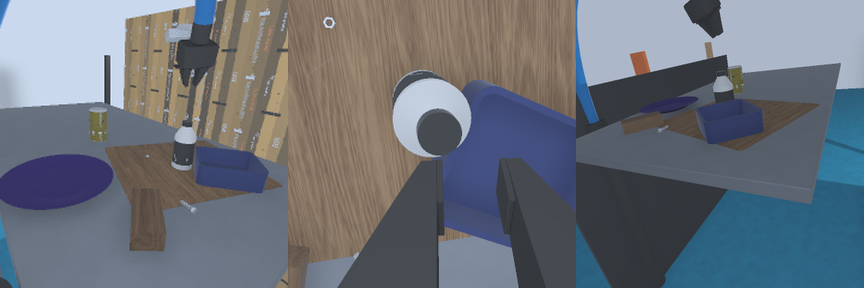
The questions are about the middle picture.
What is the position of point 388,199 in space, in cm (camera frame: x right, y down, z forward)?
(-5.0, 6.4, 38.5)

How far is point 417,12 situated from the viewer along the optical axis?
0.329m

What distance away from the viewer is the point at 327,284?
1.345 ft

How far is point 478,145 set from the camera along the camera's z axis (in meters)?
0.375

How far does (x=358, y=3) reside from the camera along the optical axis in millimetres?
320

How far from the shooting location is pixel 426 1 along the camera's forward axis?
327 millimetres

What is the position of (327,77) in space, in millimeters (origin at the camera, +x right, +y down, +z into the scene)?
(-106, -68, 337)

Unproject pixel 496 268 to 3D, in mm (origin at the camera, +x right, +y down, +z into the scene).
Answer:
(84, 160, 432)

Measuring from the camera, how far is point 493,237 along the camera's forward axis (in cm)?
35.1

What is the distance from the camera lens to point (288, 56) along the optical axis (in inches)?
12.89

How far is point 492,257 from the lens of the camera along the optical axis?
42.6cm

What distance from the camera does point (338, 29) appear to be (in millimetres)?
325
